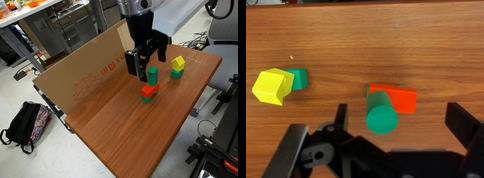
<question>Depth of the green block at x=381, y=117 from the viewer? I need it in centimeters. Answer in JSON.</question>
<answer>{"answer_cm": 17.6}</answer>
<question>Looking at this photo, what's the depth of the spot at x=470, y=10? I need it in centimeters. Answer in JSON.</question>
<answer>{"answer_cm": 26.2}</answer>
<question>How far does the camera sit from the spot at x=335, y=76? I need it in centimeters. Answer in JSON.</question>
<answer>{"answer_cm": 29.4}</answer>
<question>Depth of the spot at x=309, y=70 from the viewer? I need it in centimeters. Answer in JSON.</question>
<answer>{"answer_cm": 29.4}</answer>
